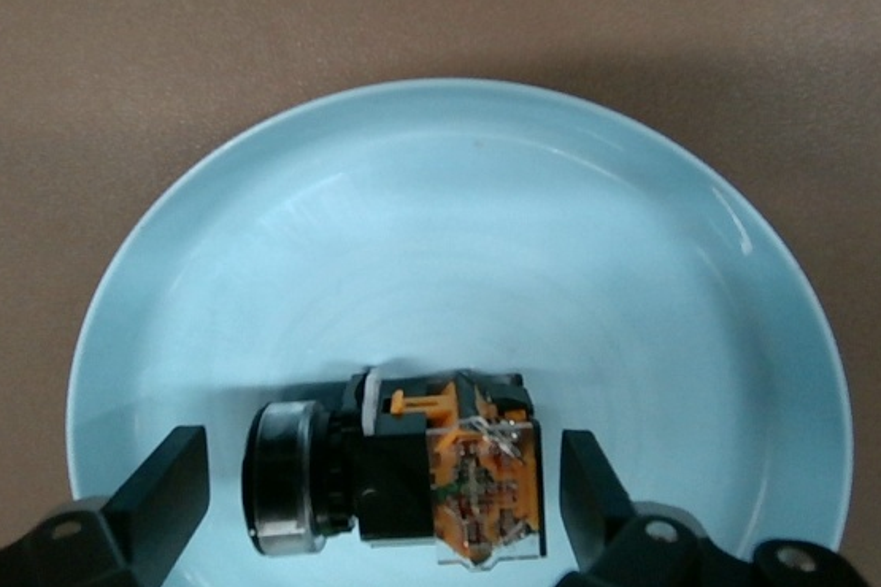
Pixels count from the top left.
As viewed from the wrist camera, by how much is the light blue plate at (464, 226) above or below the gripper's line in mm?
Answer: Up: 65 millimeters
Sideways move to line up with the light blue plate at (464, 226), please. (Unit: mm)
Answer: Right: 20 millimeters
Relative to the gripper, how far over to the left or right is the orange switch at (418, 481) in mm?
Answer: Right: 9 millimeters
